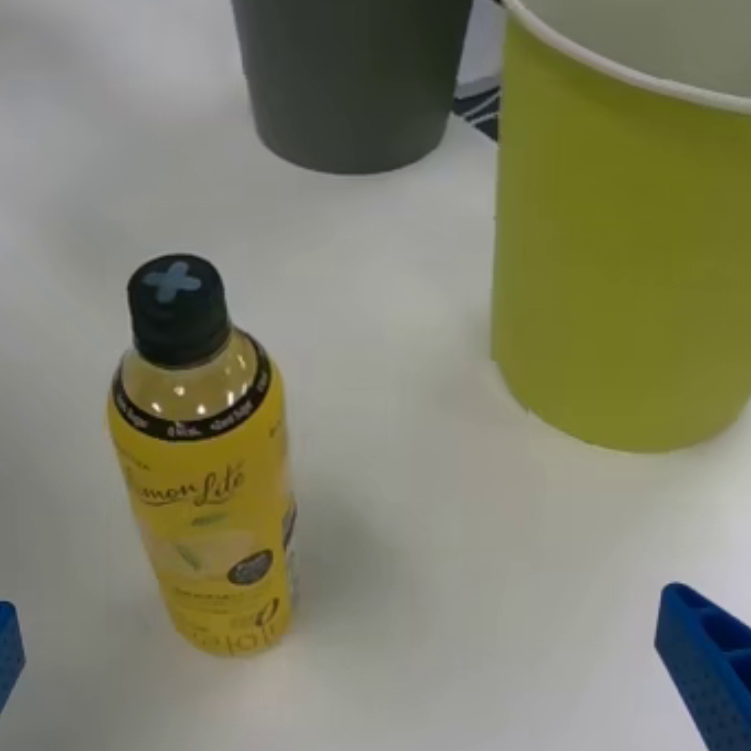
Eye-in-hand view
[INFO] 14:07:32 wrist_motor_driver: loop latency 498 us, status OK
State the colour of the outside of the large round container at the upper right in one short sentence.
The outside of the container is yellowish green.
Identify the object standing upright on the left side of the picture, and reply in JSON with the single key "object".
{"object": "drink bottle"}
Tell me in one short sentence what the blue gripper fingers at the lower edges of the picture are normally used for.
They are normally used for grasping and holding objects.
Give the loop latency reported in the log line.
498 us
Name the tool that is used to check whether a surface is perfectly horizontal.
A spirit level
Hey, how wide's the bottle located at (203, 461) in inches? Tell me briefly.
Roughly 2.4 inches.
